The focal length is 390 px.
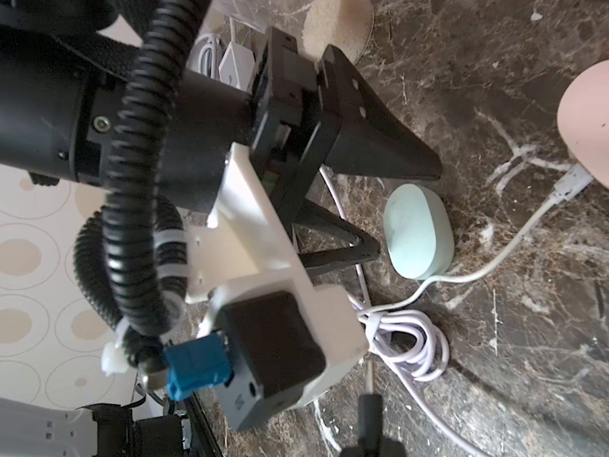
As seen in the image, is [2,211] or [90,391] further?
[90,391]

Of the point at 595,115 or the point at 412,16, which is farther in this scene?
the point at 412,16

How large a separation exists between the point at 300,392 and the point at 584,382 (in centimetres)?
14.2

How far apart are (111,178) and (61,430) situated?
45.4 centimetres

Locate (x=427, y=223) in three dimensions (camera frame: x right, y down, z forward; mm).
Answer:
(76, -3, 230)

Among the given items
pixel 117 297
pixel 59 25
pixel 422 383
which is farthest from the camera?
pixel 422 383

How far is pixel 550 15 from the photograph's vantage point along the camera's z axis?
0.668ft

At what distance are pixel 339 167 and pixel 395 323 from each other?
0.131 m

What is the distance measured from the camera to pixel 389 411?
0.270 meters

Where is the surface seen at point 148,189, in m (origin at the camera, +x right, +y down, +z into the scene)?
(-0.036, -0.009, 0.104)

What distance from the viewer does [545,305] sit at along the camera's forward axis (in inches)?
7.33

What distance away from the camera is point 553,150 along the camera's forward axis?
0.193 m

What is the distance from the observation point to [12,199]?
0.691 m

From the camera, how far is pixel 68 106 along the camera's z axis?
0.521ft

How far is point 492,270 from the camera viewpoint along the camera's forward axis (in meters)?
0.215

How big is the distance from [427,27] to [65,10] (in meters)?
0.232

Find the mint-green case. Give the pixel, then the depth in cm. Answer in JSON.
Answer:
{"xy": [419, 232], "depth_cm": 23.5}

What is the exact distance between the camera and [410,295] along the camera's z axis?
26.6cm
